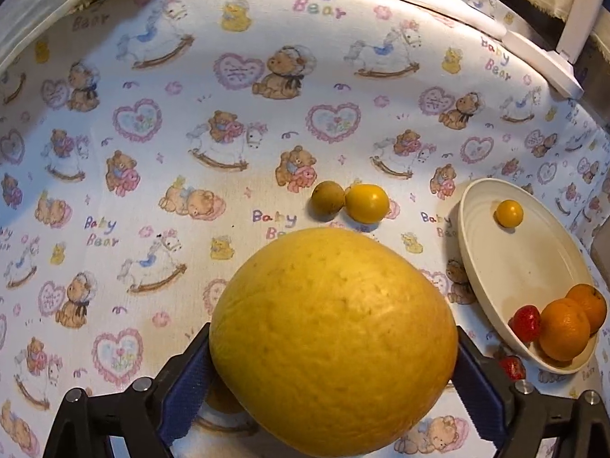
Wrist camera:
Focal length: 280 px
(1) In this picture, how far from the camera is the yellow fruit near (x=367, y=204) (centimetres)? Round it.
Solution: around 18 centimetres
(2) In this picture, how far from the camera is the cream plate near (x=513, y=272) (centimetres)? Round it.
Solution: around 20 centimetres
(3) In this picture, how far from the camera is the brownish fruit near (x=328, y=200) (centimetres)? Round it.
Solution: around 18 centimetres
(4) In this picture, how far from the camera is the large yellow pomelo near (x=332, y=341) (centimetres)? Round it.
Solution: around 6 centimetres
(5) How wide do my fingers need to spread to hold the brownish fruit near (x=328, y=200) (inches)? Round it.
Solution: around 1 inch
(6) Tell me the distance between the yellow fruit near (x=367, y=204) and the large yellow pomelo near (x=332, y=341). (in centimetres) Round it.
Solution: around 13 centimetres
